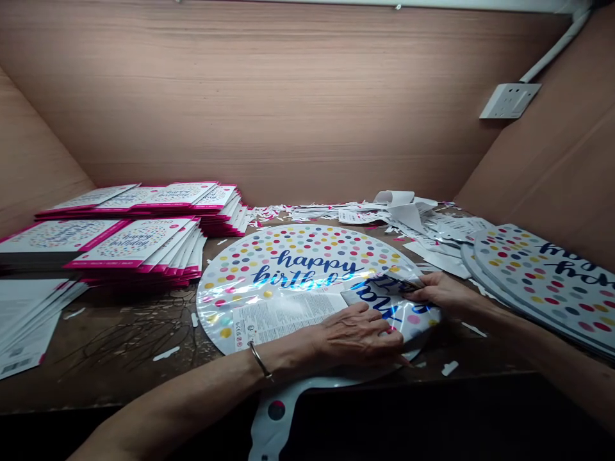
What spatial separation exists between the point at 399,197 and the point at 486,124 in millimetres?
330

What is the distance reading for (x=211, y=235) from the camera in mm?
513

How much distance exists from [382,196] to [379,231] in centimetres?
20.4

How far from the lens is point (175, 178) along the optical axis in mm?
607

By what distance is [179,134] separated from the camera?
0.520m

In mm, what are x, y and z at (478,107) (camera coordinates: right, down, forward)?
(435, -418, 532)

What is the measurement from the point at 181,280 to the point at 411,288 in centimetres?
40.4

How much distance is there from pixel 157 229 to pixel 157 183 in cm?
32.6

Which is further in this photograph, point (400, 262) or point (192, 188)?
point (192, 188)

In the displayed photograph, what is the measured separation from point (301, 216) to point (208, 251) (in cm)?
30.1

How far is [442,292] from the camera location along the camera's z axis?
281mm

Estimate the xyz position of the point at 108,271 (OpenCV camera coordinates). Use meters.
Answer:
(-0.332, 0.091, 0.319)

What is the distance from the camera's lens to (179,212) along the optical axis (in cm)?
44.2

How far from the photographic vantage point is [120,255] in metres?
0.329

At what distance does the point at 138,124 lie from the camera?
0.490m

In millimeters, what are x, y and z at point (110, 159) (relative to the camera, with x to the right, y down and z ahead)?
(-561, -268, 542)

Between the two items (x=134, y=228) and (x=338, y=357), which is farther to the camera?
(x=134, y=228)

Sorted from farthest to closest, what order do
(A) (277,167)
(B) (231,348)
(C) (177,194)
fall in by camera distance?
(A) (277,167), (C) (177,194), (B) (231,348)

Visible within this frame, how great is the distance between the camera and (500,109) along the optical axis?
1.721 ft

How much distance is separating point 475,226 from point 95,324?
90.6 cm

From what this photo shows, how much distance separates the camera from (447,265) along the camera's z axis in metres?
0.459

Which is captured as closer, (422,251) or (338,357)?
(338,357)

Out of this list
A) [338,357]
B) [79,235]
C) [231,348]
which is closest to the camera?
[338,357]
